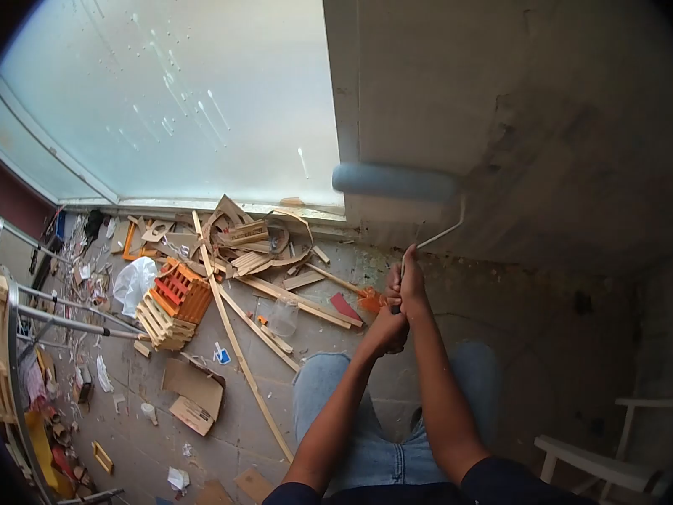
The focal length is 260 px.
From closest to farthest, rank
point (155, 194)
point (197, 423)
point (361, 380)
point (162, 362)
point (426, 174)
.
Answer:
1. point (361, 380)
2. point (426, 174)
3. point (197, 423)
4. point (162, 362)
5. point (155, 194)

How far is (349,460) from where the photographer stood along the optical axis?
1.191ft

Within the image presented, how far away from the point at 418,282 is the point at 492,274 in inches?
22.22

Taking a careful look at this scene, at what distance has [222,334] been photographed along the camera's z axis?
2.691 feet

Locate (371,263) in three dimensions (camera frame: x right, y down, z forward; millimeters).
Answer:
(116, 38, 855)

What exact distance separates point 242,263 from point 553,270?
1176mm

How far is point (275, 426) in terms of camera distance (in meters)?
0.697

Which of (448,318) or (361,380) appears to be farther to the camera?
(448,318)

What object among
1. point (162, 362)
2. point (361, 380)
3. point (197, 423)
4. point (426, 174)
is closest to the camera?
point (361, 380)

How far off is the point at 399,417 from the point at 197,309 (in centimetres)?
76.5

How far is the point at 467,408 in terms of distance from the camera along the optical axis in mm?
321

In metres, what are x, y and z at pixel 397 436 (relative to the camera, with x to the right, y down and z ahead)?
(0.193, 0.604, 0.672)

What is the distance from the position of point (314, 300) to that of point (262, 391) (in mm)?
361

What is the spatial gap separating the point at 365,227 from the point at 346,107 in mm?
428

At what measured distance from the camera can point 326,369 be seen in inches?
18.50

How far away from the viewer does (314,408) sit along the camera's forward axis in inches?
17.05

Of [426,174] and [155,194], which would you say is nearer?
[426,174]

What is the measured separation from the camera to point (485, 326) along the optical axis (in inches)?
29.81

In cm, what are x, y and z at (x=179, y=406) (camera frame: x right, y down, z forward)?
(-58.7, 56.1, 69.0)

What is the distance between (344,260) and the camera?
0.878 metres

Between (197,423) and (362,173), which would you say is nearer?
(362,173)

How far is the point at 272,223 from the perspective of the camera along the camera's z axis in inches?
35.71

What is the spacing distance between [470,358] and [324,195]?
61.1cm
